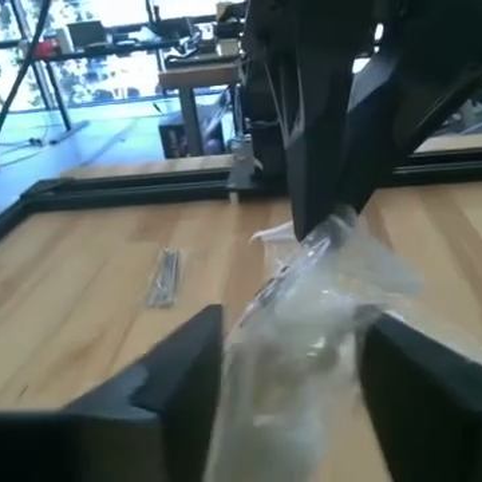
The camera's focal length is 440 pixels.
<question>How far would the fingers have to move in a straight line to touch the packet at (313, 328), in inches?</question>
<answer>0.4 inches</answer>
